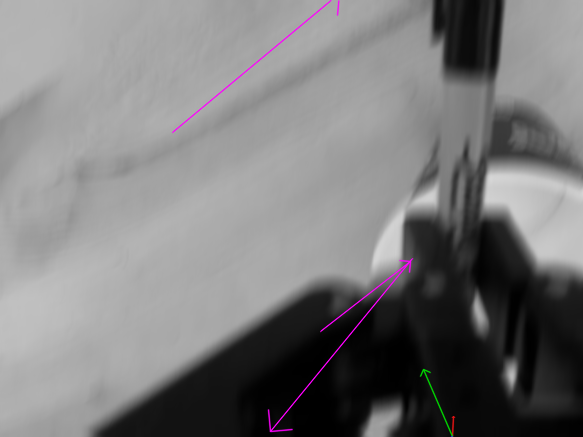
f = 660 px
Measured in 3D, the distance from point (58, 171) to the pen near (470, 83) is 28.2 cm.
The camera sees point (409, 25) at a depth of 28.7 cm.
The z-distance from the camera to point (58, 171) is 37.0 cm.
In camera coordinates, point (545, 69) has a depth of 28.1 cm.
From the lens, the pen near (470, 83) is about 14.3 cm away.
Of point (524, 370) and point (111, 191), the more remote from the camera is point (111, 191).
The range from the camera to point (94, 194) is 37.1 cm.
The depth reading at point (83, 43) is 33.1 cm.
